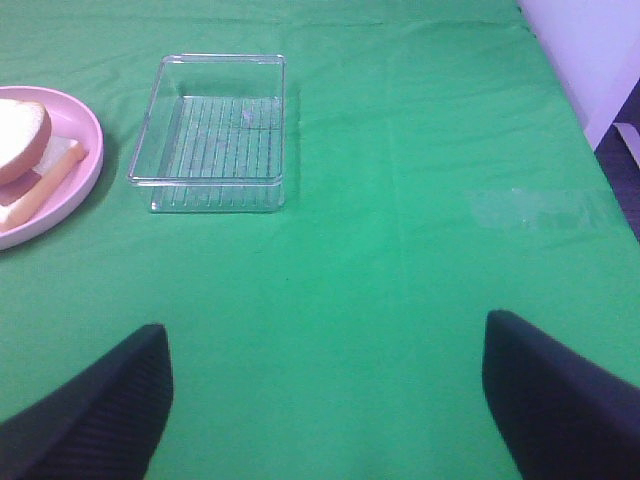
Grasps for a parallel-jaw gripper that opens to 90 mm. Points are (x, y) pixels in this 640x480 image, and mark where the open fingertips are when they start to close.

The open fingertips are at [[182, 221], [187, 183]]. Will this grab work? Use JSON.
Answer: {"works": false, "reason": "blocked"}

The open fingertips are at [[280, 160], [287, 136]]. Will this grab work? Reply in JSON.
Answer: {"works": false, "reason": "too_narrow"}

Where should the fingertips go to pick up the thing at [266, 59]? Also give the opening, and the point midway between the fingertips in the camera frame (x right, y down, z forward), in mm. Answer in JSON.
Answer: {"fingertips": [[135, 108], [180, 135]], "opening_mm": 68, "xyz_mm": [-169, -104, 522]}

